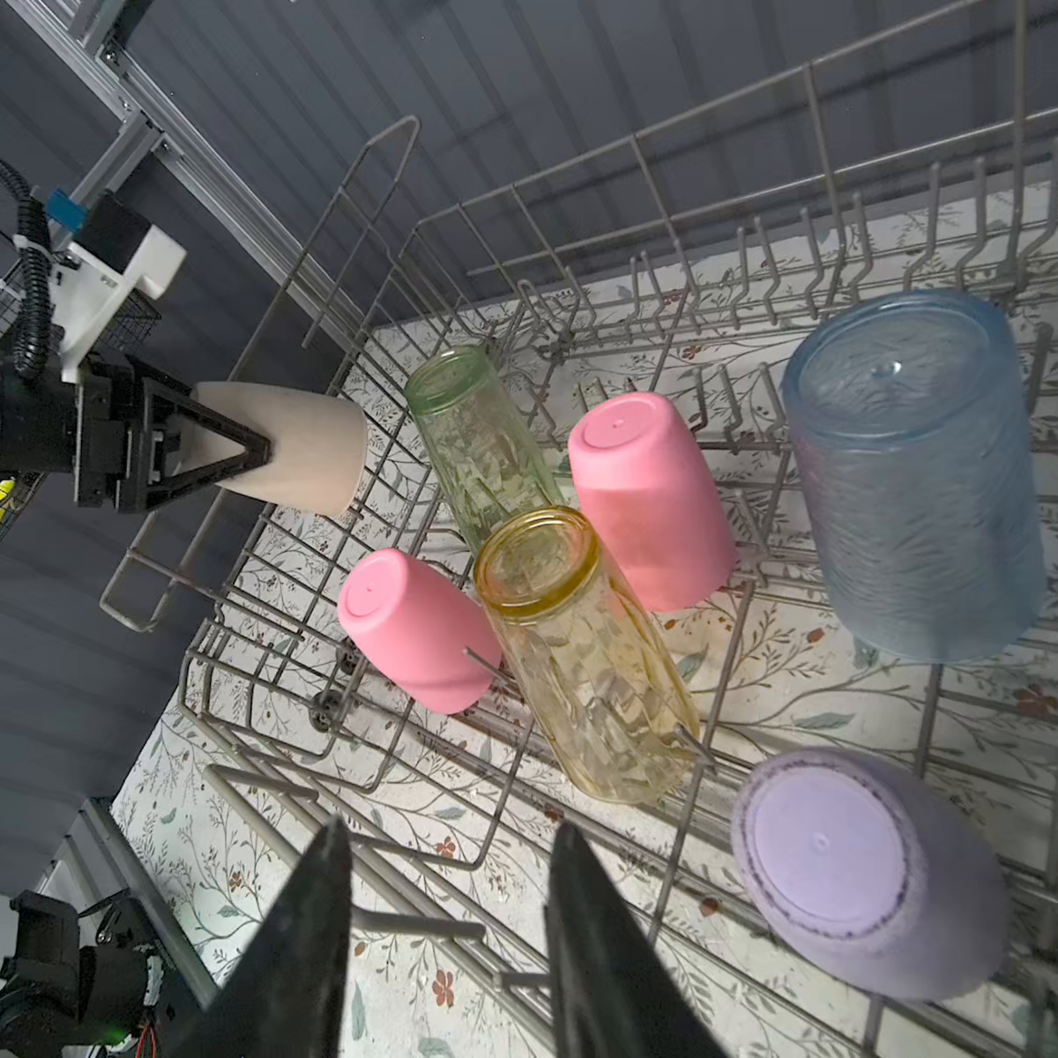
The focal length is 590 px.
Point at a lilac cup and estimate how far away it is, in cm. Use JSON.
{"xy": [869, 872], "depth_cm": 16.9}
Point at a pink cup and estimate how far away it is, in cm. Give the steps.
Pixel: (651, 509)
Opposite edges: (603, 404), (701, 600)
Apparent span = √((701 - 603)² + (600 - 404)²) = 219 px
Actual span ≈ 12.0 cm
Depth = focal length × actual span / apparent span = 590 × 12.0 / 219 = 32.3 cm
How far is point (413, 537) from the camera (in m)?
0.614
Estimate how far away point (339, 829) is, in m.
0.090
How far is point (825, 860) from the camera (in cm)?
17.6
